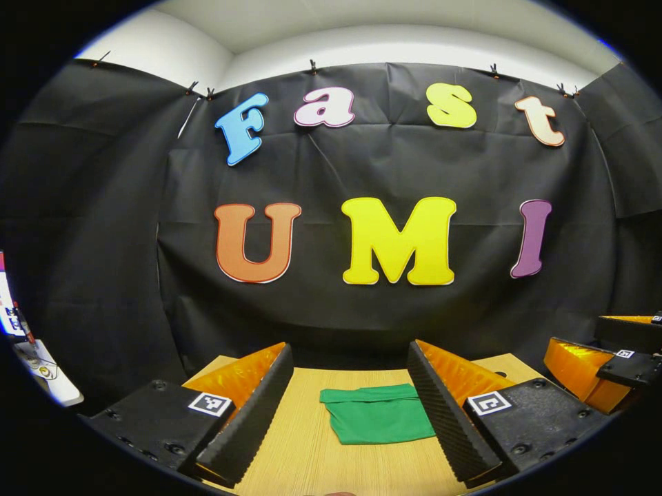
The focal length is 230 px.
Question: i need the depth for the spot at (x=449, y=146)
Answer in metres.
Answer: about 0.503 metres

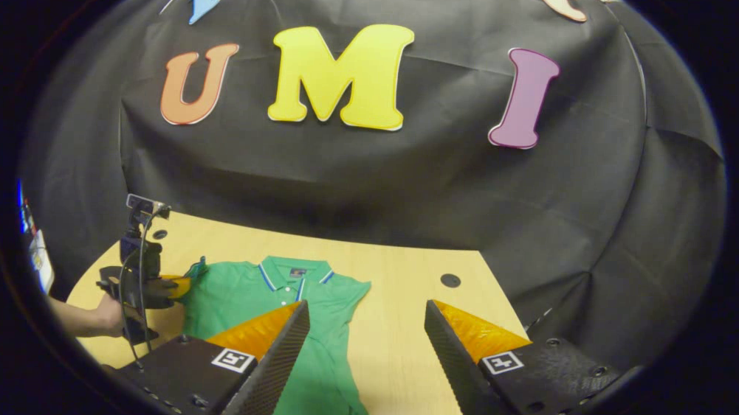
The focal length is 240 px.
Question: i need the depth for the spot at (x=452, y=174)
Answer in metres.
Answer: about 0.586 metres

